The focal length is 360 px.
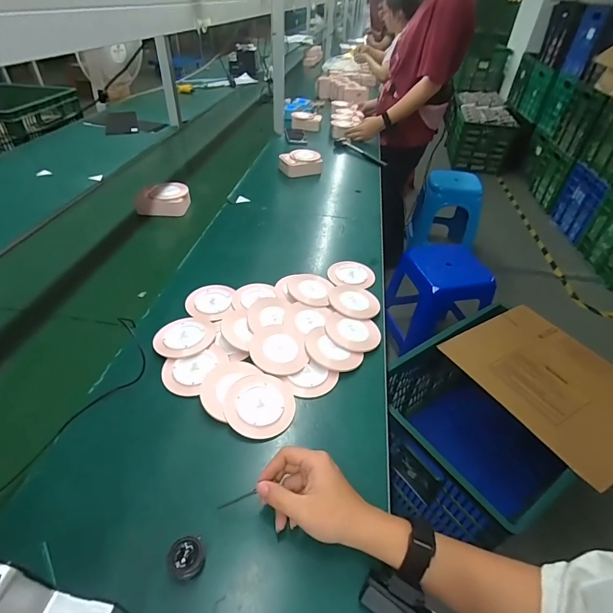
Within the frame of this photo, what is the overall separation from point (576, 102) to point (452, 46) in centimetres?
146.8

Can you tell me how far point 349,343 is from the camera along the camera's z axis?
2.025 feet

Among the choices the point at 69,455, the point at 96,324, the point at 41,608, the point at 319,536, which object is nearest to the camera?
the point at 41,608

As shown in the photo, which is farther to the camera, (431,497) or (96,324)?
(431,497)

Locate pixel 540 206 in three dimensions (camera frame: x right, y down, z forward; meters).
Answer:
(1.524, -0.650, 2.363)

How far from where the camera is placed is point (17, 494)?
42.5 cm

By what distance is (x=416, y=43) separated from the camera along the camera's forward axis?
1261 millimetres

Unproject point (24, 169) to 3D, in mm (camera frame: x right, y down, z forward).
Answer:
(-816, -398, 1050)

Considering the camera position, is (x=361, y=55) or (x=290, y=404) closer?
(x=290, y=404)

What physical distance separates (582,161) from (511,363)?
1724 millimetres

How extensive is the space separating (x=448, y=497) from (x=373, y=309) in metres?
0.514

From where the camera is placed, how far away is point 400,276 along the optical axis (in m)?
1.457

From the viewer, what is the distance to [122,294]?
0.706 m

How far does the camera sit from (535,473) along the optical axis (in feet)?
3.690

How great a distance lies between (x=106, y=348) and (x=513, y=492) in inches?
50.07

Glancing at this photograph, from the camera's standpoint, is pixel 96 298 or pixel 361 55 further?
pixel 361 55

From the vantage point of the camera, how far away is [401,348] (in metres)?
1.416

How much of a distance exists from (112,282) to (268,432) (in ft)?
1.505

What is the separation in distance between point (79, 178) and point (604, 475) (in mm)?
1538

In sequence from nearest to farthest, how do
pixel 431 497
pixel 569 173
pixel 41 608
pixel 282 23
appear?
pixel 41 608
pixel 431 497
pixel 282 23
pixel 569 173

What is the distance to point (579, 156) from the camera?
80.89 inches

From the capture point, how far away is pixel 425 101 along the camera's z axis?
1.309 meters

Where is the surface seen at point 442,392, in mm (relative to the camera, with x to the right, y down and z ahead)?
(480, 303, 1278)
